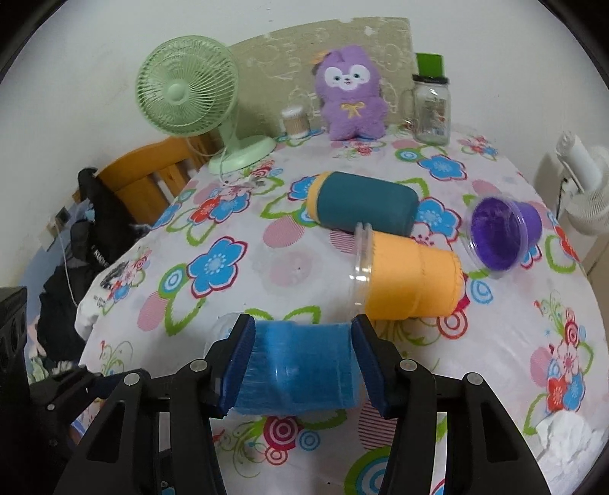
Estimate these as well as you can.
What's nearer the camera in this picture, the green fan or point (x=459, y=206)? Reply in plain English.
Answer:
Point (x=459, y=206) is nearer.
At which pixel can you see the orange cup, and how far away, in meters?
Answer:
(x=411, y=282), 0.138 metres
How much is the distance from point (x=501, y=284) to point (x=475, y=208)? [meters] Reply in plain English.
Answer:
That's roughly 0.079 metres.
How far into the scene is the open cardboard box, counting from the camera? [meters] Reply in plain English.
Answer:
I don't see an open cardboard box.
Point (x=285, y=364) — depth? [meters] Reply in plain English.
Answer:
0.108 metres.
